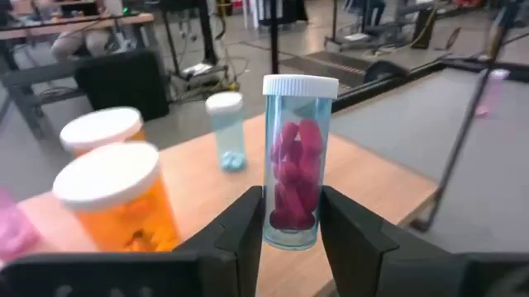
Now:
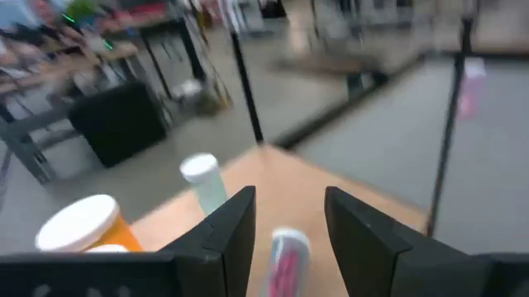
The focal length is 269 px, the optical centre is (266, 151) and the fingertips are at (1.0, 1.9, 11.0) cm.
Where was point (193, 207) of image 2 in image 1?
[202, 150]
